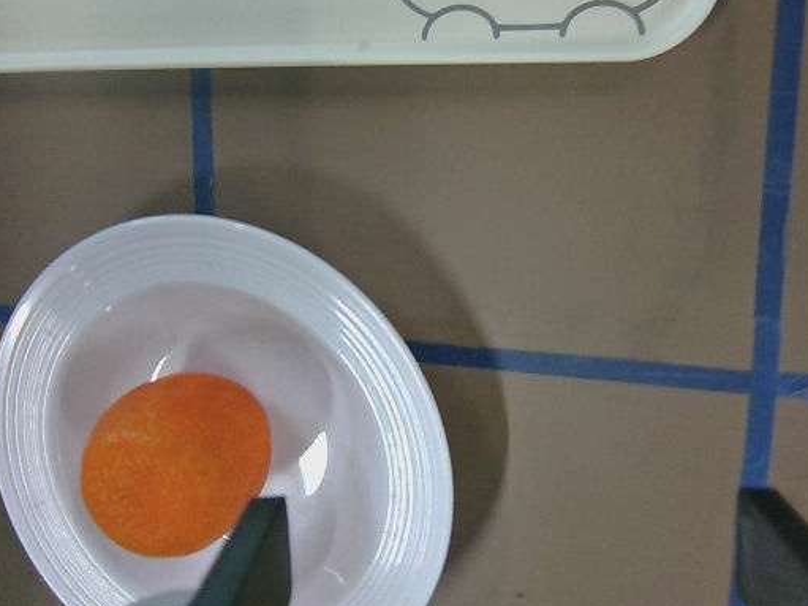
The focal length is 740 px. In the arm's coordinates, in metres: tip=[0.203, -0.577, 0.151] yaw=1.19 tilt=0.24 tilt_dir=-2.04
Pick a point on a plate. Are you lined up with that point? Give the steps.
Plate: pixel (160, 296)
Going straight down, the gripper lands at: (569, 349)
Gap right in the picture ≈ -0.174 m
Gap up in the picture ≈ 0.024 m
Picture right, in the arm's axes = (cos(yaw), sin(yaw)) = (cos(1.19), sin(1.19)) = (0.372, 0.928)
Picture up, in the arm's axes = (-sin(yaw), cos(yaw)) = (-0.928, 0.372)
Move = gap right × picture right + gap up × picture up = -0.174 × (0.372, 0.928) + 0.024 × (-0.928, 0.372) = (-0.087, -0.153) m
Target = tip + move = (0.203, -0.577) + (-0.087, -0.153) = (0.116, -0.730) m
Length of the move = √((-0.087)² + (-0.153)²) = 0.176 m
Lined up (within 0.02 m)? 0.176 ≥ 0.02, so no
